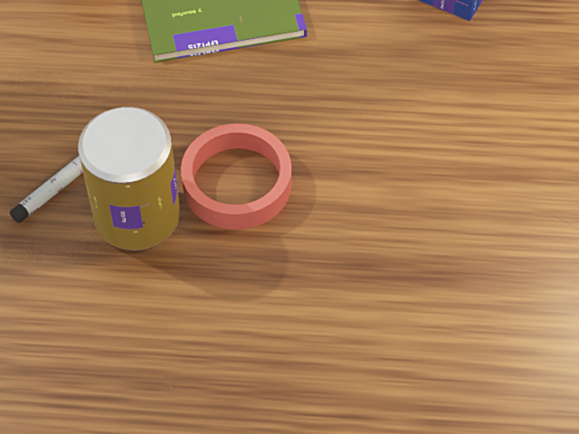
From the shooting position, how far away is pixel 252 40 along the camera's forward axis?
1.32m

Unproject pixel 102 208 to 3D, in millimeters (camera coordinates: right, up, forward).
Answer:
(-152, 7, 1153)

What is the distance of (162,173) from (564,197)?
0.35 meters

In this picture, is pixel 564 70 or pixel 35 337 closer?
pixel 35 337

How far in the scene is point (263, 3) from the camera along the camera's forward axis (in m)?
1.33

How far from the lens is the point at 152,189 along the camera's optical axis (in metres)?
1.13

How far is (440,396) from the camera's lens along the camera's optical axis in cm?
112.5

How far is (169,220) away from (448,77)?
30.1cm

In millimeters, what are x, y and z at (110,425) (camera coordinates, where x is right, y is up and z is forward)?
(-140, -164, 1113)

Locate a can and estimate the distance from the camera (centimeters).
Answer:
(130, 177), 110.9 centimeters

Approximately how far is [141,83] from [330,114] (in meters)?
0.18

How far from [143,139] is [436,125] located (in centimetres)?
28.7

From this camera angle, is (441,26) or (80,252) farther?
(441,26)

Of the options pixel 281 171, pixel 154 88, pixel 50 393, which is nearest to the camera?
pixel 50 393

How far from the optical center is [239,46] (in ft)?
4.33

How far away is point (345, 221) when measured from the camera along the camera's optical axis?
3.986 feet

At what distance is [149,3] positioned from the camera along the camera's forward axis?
1.33 meters

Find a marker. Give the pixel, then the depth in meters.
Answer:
(47, 191), 1.218 meters

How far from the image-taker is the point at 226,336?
1155mm
